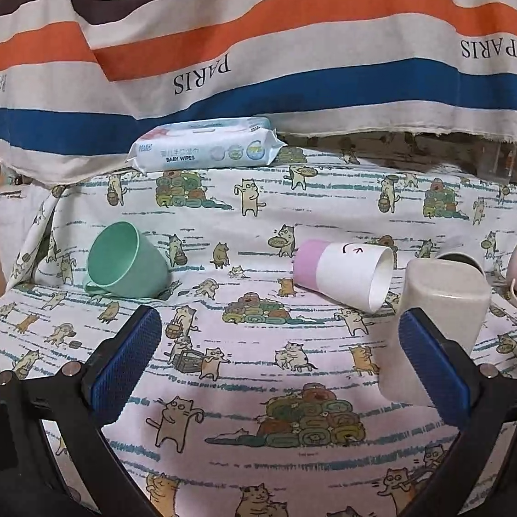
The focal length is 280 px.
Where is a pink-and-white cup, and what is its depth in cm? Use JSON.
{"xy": [344, 273], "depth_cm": 30.1}
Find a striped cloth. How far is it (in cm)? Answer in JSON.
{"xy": [270, 34], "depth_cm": 36.6}
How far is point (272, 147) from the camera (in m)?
0.372
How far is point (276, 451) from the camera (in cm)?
14.6
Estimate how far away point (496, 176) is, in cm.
40.3
